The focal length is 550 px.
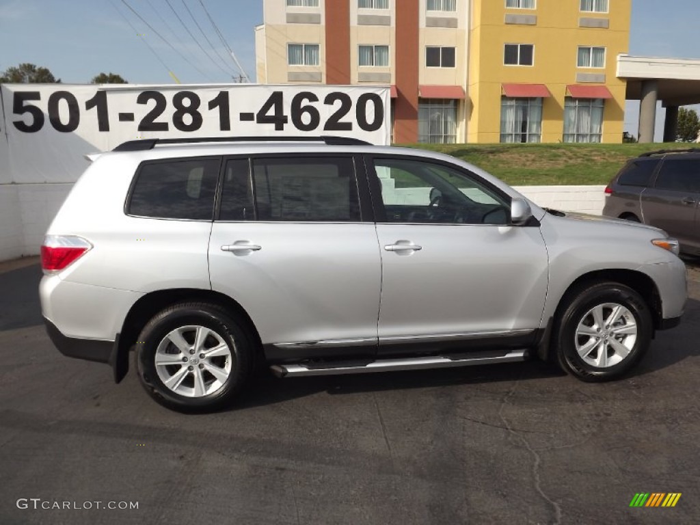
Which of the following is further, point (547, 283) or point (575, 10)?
point (575, 10)

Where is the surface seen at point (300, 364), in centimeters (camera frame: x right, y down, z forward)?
(-34, 71, 382)

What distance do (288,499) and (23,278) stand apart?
23.8 feet

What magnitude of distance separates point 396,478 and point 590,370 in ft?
6.44

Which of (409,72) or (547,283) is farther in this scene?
(409,72)

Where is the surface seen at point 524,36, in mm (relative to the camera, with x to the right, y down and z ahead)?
(10756, -13914, 34031)

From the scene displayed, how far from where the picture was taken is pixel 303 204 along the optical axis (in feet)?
12.6

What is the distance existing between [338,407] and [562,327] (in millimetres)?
1756

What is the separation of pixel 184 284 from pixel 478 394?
224 centimetres

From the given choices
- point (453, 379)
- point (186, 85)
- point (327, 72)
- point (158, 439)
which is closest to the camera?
point (158, 439)

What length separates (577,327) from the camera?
413cm

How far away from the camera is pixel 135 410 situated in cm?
392

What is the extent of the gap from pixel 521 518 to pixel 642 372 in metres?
2.38

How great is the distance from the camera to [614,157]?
21.2 metres

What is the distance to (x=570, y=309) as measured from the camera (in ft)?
13.4

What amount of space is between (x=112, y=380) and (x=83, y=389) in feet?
0.74

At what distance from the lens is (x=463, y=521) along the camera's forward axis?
2676mm

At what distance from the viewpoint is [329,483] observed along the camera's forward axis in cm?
301

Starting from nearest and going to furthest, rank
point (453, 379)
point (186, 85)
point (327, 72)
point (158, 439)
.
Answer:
point (158, 439), point (453, 379), point (186, 85), point (327, 72)

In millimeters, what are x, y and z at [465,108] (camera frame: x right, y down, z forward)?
(7426, -9938, 35625)

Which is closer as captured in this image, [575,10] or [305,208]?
[305,208]

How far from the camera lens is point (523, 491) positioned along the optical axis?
9.53 ft

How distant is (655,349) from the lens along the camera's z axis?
4.97m
